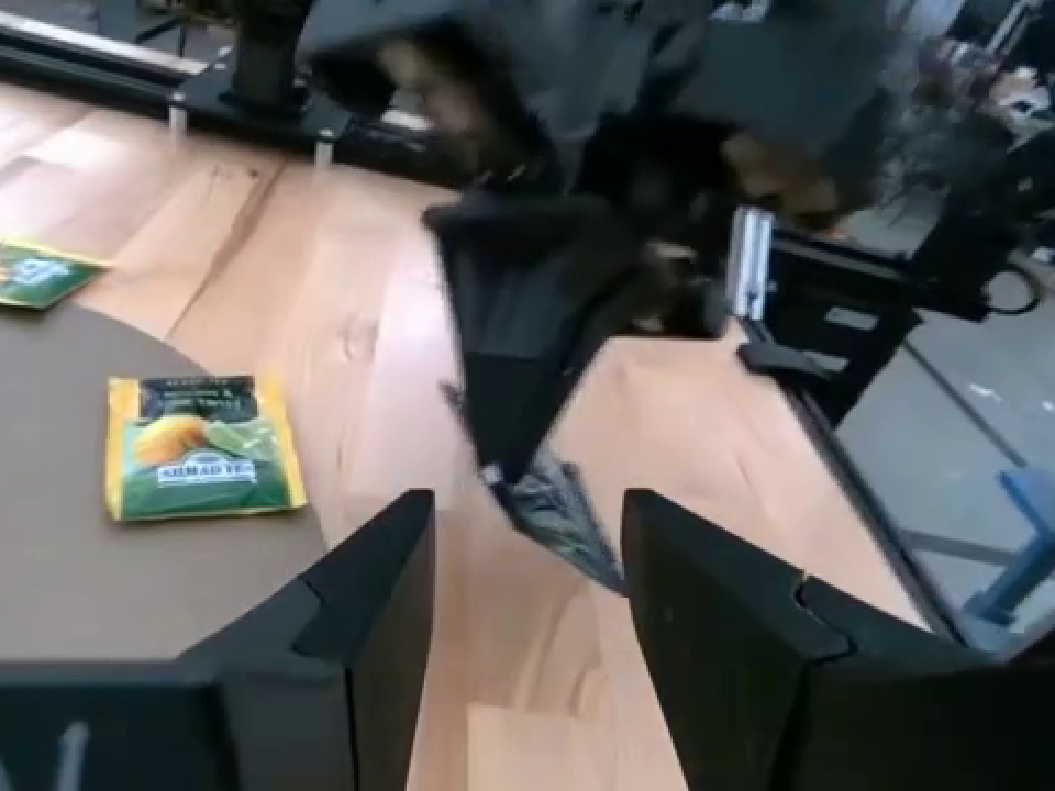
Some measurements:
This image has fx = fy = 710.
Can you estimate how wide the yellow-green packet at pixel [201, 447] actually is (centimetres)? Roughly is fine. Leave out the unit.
6
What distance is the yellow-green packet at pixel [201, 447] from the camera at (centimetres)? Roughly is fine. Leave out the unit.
26
